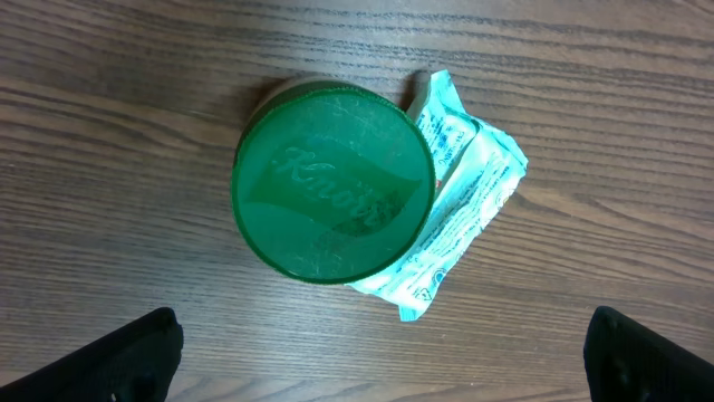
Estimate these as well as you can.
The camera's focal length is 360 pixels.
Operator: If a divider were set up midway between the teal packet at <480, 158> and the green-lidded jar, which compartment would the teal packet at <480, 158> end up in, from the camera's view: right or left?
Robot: right
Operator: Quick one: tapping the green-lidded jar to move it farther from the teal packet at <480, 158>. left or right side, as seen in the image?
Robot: right
